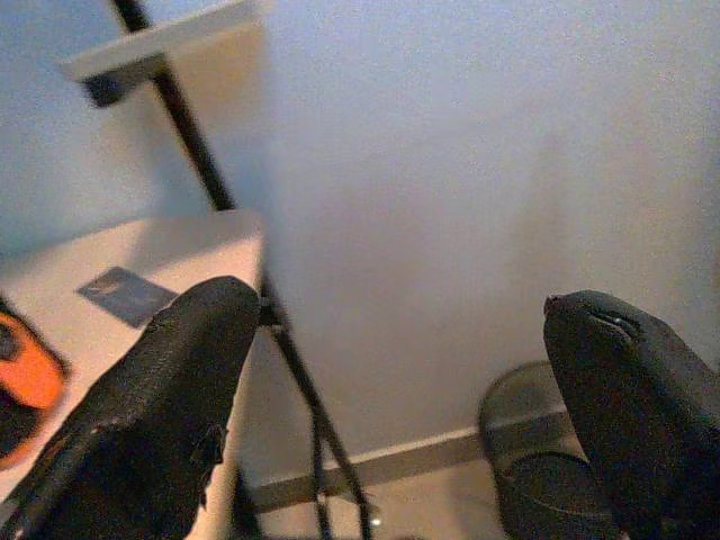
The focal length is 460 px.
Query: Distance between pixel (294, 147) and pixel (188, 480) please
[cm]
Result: 47.7
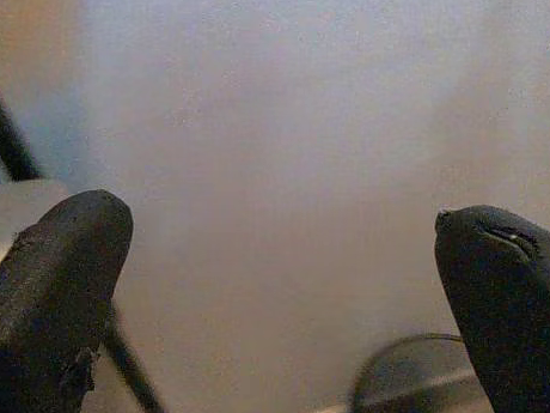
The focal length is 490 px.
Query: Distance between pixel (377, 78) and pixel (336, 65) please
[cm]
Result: 4.3
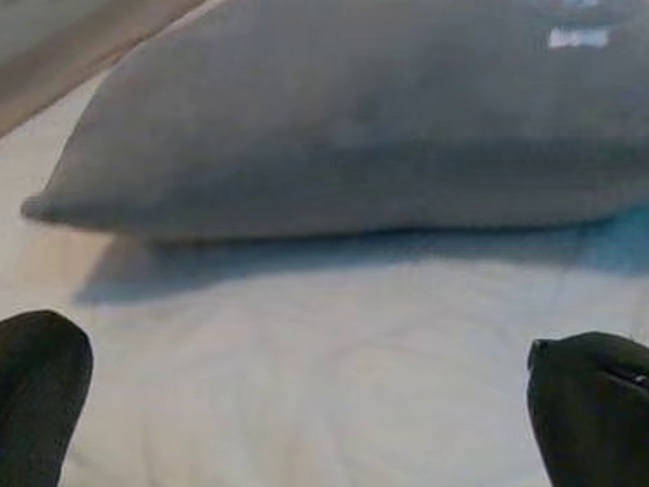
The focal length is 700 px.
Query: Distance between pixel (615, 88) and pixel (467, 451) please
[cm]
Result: 19.7
